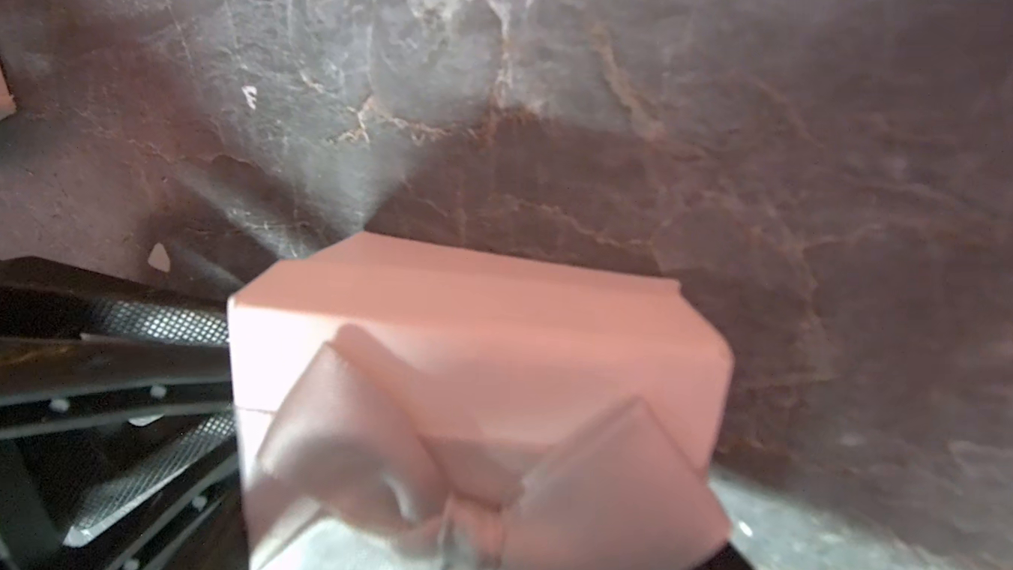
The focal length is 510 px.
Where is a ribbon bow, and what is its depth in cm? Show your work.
Pixel: (613, 520)
Endpoints: (294, 491), (701, 561)
Apparent size = √((701 - 294)² + (561 - 491)²) = 413 px
Actual size ≈ 5.8 cm
Distance from the camera = focal length × actual size / apparent size = 510 × 5.8 / 413 = 7.2 cm
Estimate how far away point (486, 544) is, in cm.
7.2
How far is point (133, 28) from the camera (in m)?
0.14
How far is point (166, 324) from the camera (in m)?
0.12
